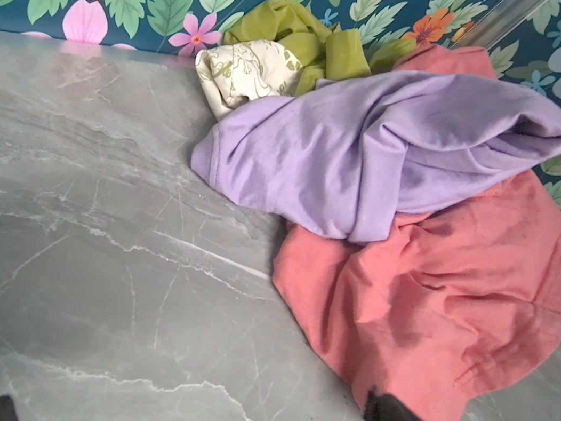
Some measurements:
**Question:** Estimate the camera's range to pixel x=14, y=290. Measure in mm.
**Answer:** Approx. 185 mm

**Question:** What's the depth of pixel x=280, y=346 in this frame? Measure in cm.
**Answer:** Approx. 28.1 cm

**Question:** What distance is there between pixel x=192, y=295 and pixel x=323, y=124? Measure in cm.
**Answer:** Approx. 18.0 cm

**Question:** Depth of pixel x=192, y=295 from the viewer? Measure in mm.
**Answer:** Approx. 255 mm

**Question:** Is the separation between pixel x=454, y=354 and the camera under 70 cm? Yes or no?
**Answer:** Yes

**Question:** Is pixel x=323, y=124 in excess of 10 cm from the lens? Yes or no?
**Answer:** Yes

